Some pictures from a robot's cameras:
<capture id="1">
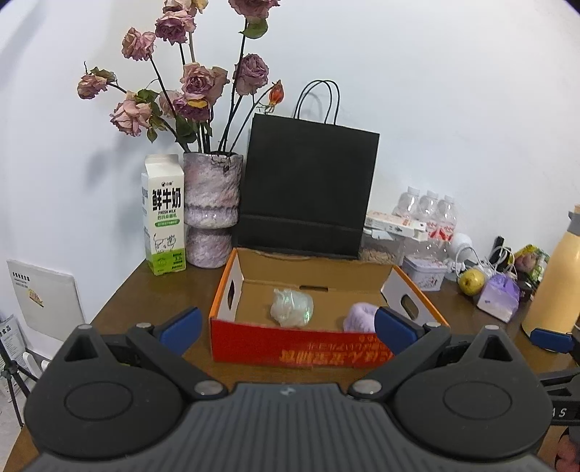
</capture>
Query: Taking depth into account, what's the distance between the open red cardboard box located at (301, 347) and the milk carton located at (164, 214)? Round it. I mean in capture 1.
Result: 13 inches
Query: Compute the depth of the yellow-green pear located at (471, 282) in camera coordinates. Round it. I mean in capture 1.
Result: 22 inches
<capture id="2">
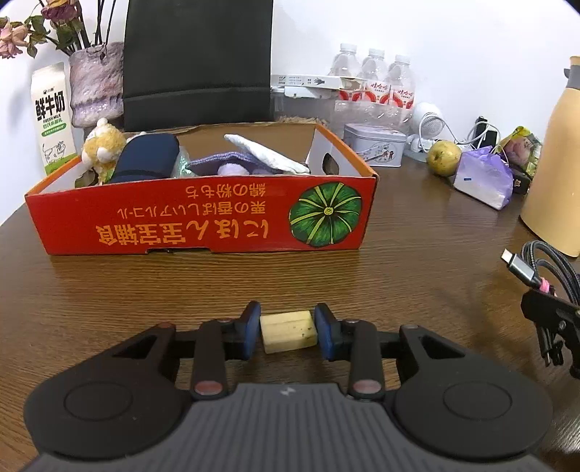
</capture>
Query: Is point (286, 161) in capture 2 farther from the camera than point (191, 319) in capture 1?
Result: Yes
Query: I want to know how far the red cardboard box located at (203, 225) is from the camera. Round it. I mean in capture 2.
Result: 8 inches
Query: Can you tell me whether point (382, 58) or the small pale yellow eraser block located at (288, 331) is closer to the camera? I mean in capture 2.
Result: The small pale yellow eraser block located at (288, 331)
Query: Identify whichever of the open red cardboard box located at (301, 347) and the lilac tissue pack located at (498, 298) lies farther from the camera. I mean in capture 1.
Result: The lilac tissue pack
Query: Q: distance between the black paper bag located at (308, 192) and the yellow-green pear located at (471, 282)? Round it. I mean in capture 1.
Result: 18 inches
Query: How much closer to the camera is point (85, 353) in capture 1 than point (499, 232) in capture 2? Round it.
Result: 8 inches
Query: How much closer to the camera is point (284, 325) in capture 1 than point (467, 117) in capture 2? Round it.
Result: 6 inches
